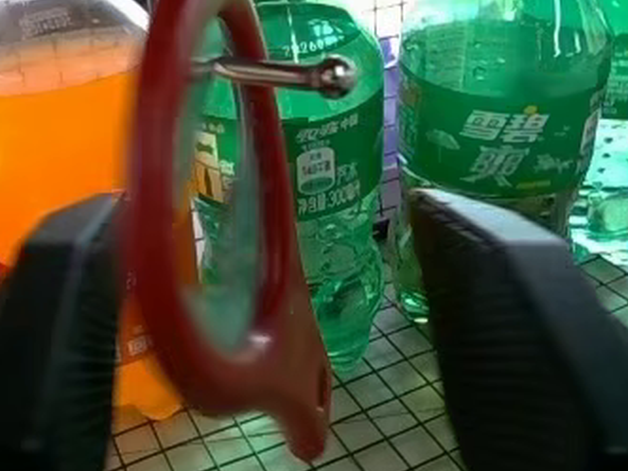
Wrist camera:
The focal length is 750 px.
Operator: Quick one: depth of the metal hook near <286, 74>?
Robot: The metal hook near <286, 74> sits about 0.090 m away.
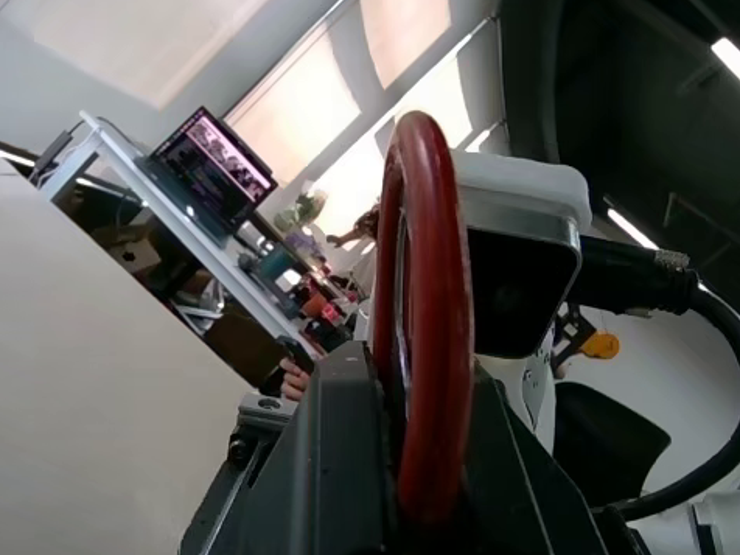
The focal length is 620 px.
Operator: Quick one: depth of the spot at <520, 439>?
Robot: The spot at <520, 439> sits about 0.069 m away.
